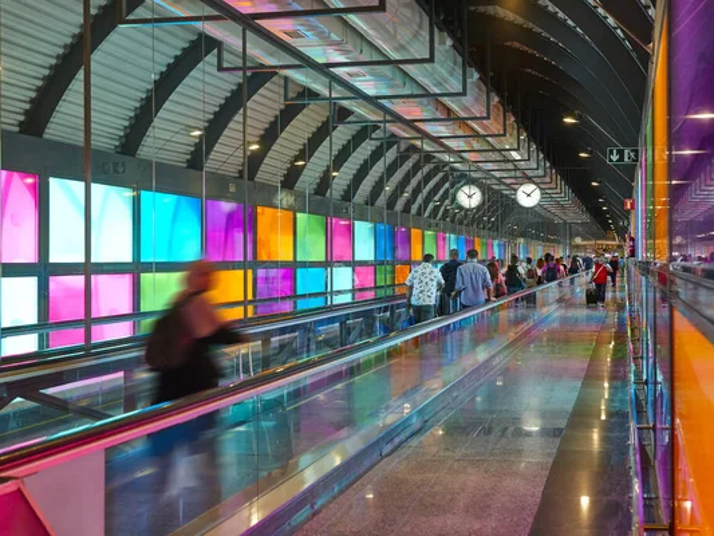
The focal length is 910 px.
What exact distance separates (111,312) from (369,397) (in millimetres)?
2722

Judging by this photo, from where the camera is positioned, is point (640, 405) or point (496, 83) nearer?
point (640, 405)

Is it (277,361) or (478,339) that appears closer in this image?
(277,361)

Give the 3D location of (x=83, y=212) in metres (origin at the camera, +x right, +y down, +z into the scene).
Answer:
(-2.32, -0.47, 7.68)

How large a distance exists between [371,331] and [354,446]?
7.98 metres

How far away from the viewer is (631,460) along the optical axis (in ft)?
20.3

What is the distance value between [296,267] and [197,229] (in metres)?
3.87

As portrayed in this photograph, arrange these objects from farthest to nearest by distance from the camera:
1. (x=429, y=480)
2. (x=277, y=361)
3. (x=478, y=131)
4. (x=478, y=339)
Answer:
(x=478, y=131), (x=478, y=339), (x=277, y=361), (x=429, y=480)

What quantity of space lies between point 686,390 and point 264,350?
7265 millimetres

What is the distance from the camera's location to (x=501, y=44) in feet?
69.6

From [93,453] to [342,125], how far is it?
12571 millimetres

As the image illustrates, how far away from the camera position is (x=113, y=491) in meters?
3.26

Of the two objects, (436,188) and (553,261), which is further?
(553,261)

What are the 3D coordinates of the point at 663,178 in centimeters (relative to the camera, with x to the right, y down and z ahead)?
(125, -36, 371)

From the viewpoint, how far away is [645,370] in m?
7.43

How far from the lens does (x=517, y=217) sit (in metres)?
44.7

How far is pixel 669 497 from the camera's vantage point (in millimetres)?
3363

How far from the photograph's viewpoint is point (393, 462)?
6.84 m

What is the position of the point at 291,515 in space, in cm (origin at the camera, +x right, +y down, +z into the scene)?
(-38, 141, 519)

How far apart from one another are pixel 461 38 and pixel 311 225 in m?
5.25

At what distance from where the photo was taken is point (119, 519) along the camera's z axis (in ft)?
10.9

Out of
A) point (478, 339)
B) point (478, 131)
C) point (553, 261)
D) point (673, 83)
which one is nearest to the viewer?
point (673, 83)

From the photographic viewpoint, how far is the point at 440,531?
5.05 meters
